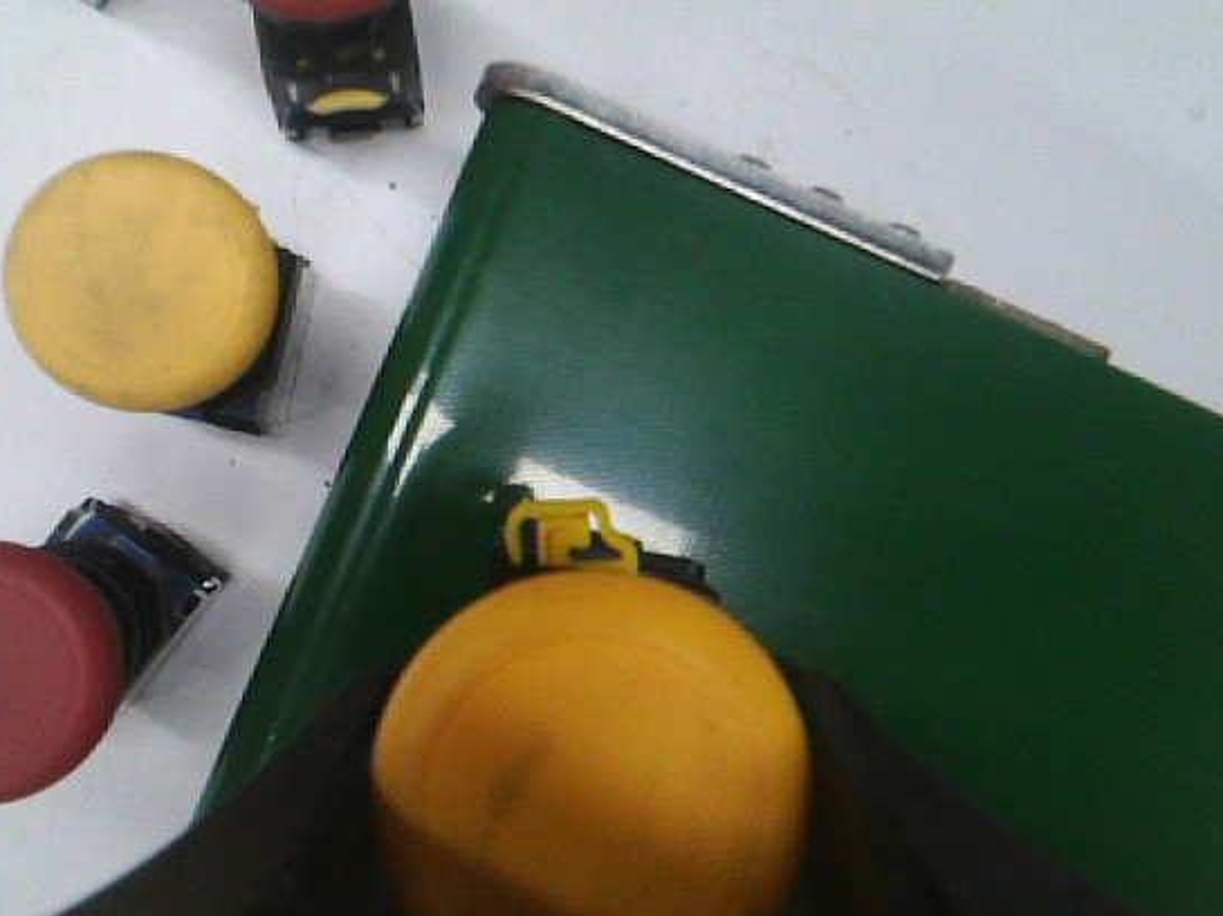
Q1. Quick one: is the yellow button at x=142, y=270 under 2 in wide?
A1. Yep.

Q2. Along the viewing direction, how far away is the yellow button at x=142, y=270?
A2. About 6.3 in.

